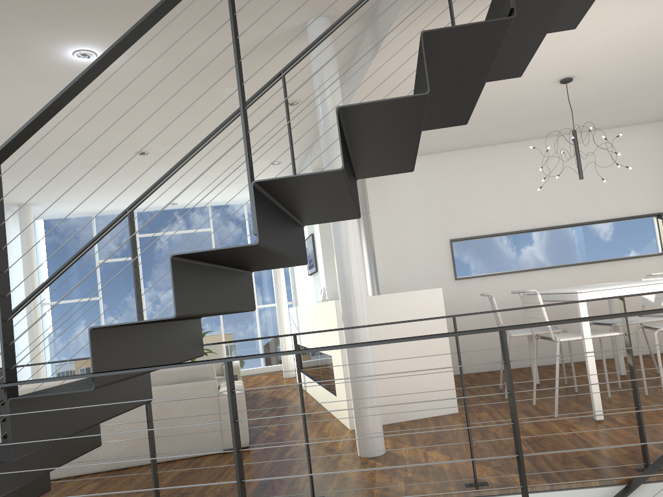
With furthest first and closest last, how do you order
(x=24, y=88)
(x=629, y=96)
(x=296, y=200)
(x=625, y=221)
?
(x=625, y=221) > (x=629, y=96) > (x=24, y=88) > (x=296, y=200)

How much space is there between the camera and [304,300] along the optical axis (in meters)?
7.38

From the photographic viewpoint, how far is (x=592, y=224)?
564cm

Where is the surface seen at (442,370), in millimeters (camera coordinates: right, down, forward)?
(746, 719, 3857)

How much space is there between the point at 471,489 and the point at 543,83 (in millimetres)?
2965

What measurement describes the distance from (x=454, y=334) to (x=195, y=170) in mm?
5144

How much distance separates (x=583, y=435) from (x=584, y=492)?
744mm

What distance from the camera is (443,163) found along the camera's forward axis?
5737mm

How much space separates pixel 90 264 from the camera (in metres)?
7.73

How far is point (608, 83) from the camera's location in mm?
4258

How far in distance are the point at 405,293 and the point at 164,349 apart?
2.13m

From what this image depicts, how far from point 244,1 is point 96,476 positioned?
8.98 feet

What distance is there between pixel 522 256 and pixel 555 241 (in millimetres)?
355

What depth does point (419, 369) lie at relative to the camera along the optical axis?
3829 millimetres

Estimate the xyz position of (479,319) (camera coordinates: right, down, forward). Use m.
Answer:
(1.45, 0.55, 5.61)

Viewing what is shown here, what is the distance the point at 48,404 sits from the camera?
173 centimetres

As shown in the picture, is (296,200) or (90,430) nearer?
(296,200)

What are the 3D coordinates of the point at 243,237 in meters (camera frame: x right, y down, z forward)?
(-1.25, -0.37, 8.14)

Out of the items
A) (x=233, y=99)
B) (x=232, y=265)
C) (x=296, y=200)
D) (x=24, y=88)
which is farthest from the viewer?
(x=233, y=99)

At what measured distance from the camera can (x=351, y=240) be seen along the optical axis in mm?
3098

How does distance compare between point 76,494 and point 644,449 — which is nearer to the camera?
point 644,449

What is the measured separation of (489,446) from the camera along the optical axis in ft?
9.67

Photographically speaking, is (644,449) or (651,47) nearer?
(644,449)
